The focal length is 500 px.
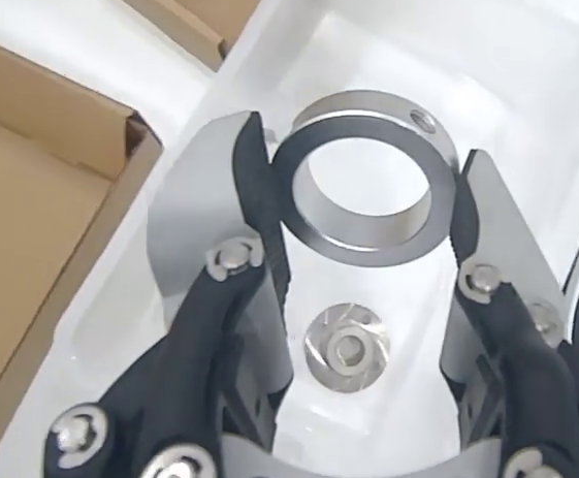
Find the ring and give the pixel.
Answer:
(360, 242)

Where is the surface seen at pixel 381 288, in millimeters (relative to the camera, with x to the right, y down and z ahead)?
(65, 34, 350)

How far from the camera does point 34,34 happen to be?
1.165ft

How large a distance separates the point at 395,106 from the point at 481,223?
40 mm

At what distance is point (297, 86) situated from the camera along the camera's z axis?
0.356 meters

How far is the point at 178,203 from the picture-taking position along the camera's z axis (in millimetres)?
107

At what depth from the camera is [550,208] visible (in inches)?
13.78

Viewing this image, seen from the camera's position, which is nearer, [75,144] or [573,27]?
[573,27]

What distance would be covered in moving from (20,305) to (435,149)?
31.5cm

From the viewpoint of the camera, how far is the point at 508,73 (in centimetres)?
34.2

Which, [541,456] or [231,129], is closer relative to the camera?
[541,456]

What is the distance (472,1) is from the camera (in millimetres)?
286

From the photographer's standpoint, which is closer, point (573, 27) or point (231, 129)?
point (231, 129)

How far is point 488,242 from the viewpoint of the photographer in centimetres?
9.9

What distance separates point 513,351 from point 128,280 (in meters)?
0.250

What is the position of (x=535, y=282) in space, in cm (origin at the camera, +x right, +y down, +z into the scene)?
(4.7, 0.9, 9.2)

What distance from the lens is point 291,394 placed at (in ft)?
1.132

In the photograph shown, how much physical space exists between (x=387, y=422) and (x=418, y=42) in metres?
0.274
